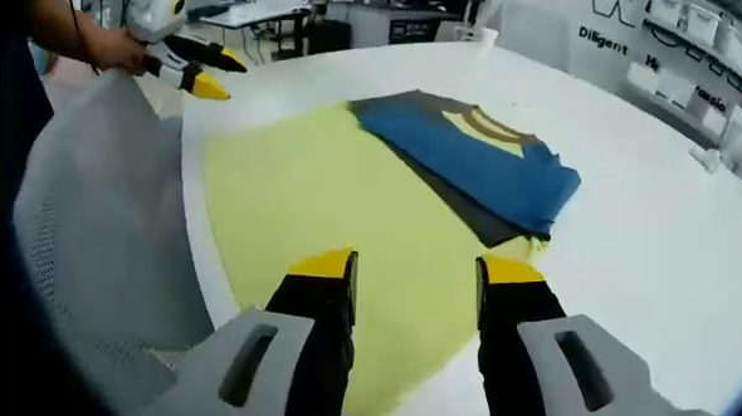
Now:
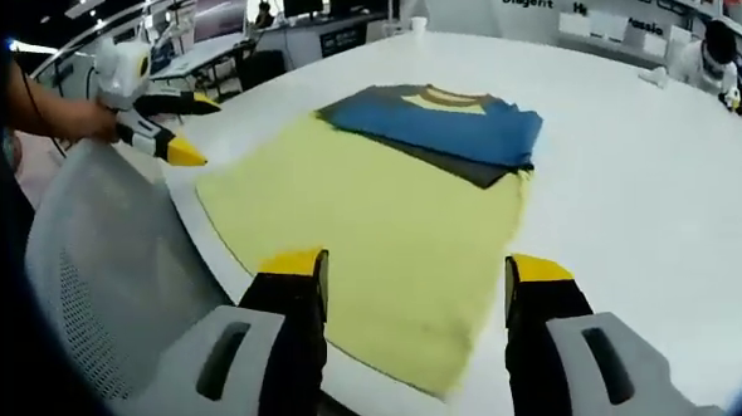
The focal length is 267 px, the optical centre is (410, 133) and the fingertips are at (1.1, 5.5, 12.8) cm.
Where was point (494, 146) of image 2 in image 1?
[517, 199]
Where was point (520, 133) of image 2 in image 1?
[550, 193]
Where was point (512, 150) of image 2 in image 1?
[534, 210]
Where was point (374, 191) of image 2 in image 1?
[369, 210]
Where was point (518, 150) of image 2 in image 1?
[541, 213]
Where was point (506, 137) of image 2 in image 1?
[533, 193]
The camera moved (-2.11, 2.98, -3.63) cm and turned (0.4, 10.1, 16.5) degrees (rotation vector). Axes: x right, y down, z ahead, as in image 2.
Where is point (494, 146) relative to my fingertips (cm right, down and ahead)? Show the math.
In image 1: (517, 199)
Lens distortion: too large to triangulate
Depth by eye ≈ 32.9 cm
Right of the camera ≈ 10.7 cm
Down from the camera ≈ 1.7 cm
Offset = (right, down, depth) − fingertips = (10.7, 1.7, 32.9) − (1.1, 5.5, 12.8) = (9.6, -3.8, 20.1) cm
Between the fingers? no
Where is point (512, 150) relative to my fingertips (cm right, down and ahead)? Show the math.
In image 1: (534, 210)
Lens distortion: too large to triangulate
Depth by eye ≈ 31.4 cm
Right of the camera ≈ 12.6 cm
Down from the camera ≈ 2.1 cm
Offset = (right, down, depth) − fingertips = (12.6, 2.1, 31.4) − (1.1, 5.5, 12.8) = (11.5, -3.4, 18.6) cm
Between the fingers? no
